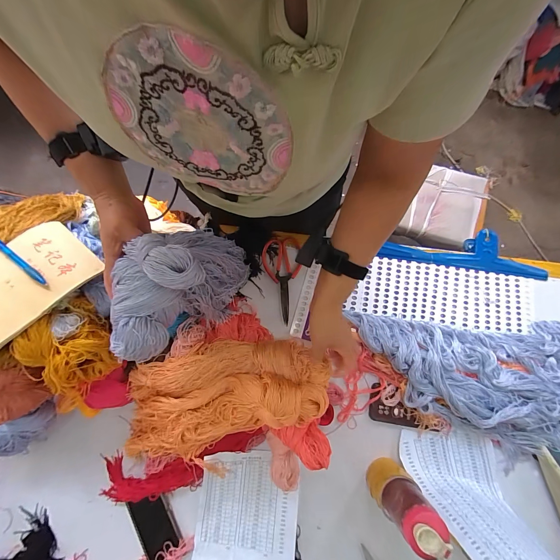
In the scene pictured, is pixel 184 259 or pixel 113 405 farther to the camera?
pixel 113 405

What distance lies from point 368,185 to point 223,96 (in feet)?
0.762

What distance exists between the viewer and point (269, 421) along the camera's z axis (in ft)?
1.579

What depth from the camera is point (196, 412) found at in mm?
527

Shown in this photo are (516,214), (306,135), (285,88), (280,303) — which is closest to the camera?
(285,88)

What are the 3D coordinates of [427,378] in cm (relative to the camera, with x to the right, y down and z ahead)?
(30.7, 20.5, 56.3)

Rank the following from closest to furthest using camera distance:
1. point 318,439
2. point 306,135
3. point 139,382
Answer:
point 306,135 → point 318,439 → point 139,382

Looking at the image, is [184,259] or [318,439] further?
[318,439]

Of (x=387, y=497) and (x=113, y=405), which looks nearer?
(x=387, y=497)

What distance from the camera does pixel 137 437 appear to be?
1.809ft

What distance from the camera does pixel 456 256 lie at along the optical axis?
65.6cm

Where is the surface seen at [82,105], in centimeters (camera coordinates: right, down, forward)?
(-16.7, -14.8, 22.9)

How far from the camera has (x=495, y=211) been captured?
1.361m

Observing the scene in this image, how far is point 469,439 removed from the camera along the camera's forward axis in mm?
580

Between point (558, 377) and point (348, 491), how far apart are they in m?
0.495

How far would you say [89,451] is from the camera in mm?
580

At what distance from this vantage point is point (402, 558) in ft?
1.770

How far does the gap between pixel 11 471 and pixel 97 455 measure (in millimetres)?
183

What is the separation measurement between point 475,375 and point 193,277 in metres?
0.609

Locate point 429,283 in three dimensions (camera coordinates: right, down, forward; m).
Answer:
(0.352, 0.009, 0.638)

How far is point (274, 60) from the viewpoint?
0.172 m

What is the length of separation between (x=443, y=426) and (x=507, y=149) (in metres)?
1.558

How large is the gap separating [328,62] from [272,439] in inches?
23.44
